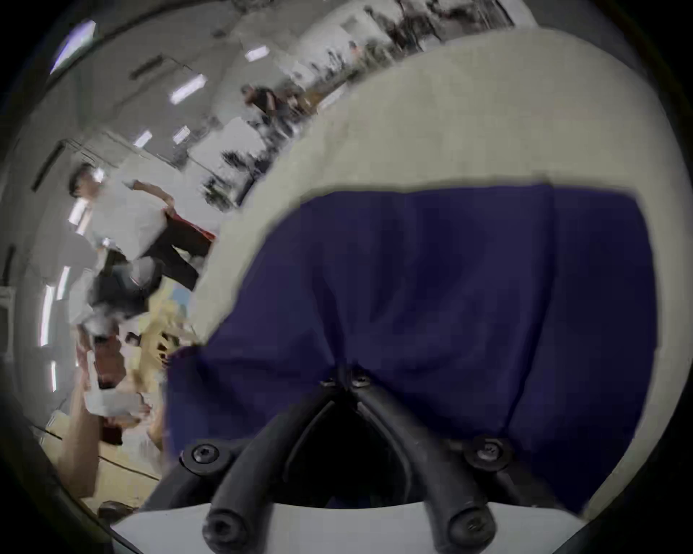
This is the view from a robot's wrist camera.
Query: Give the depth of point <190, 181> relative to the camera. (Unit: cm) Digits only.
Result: 340.8
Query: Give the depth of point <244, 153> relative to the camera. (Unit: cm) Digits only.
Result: 436.6
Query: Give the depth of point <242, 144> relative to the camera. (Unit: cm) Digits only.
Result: 435.7
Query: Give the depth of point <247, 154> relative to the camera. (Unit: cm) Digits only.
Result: 445.6
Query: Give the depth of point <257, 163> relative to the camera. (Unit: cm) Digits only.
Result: 82.2
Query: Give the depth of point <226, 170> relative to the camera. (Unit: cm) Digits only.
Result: 344.3
